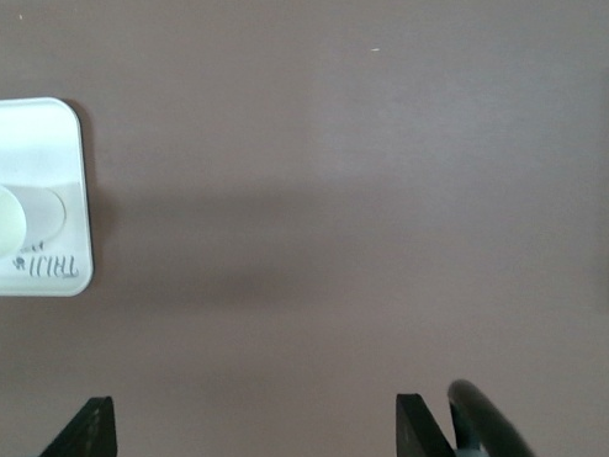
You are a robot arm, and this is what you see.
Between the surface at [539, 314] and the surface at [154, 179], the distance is 0.42 m.
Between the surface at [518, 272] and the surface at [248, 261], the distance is 0.28 m.
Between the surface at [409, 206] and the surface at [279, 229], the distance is 0.14 m.
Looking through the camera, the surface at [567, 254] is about 0.48 m away.
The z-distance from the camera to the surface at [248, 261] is 0.51 m.
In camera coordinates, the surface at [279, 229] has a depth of 0.51 m.
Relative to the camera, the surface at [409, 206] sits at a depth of 0.49 m.
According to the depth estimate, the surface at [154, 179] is 0.51 m from the camera.
